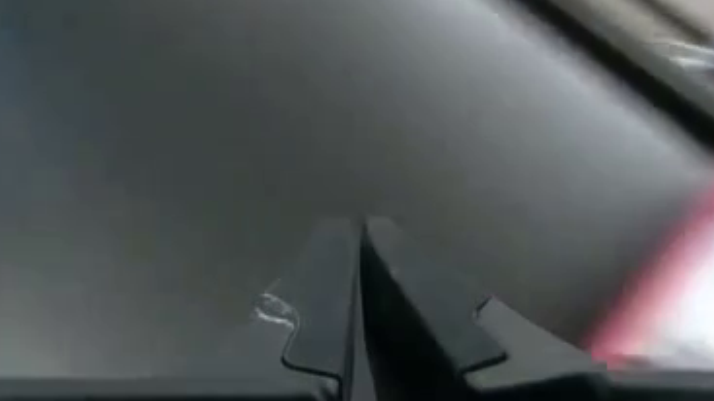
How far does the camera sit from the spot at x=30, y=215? 28.0 cm
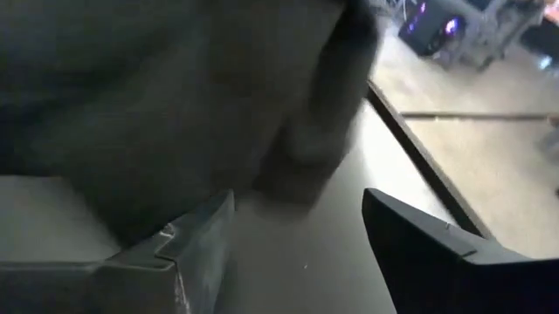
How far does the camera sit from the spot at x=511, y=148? 230.8 cm
